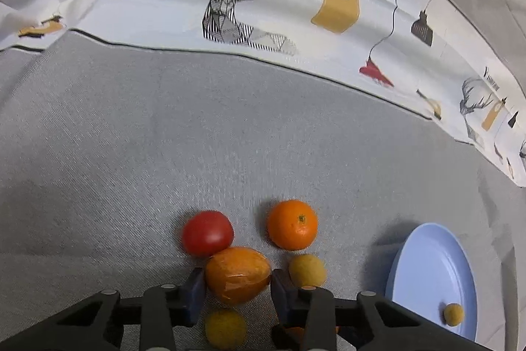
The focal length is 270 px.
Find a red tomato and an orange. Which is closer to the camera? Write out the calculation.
Red tomato: pixel (207, 234), depth ≈ 16.8 cm
Orange: pixel (293, 222), depth ≈ 19.1 cm
Compare the depths: 16.8 < 19.1
Closer to the camera: red tomato
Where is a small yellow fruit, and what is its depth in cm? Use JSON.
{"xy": [225, 327], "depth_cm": 15.3}
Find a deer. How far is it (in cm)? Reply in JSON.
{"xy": [221, 26], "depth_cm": 28.2}
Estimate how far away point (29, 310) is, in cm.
12.7
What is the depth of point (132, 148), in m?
0.190
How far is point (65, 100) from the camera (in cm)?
17.7
